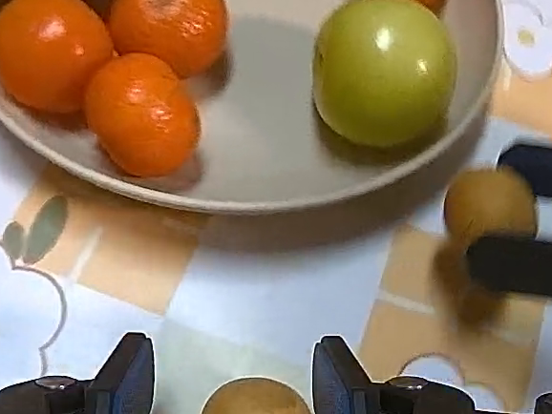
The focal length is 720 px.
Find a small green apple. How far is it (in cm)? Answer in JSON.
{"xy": [384, 56], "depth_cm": 20.0}
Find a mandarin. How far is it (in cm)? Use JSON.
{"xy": [50, 39], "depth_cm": 20.4}
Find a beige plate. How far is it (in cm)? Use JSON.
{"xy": [267, 155], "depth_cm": 22.7}
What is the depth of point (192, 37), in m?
0.215
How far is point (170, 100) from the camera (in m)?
0.197
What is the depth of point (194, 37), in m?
0.215
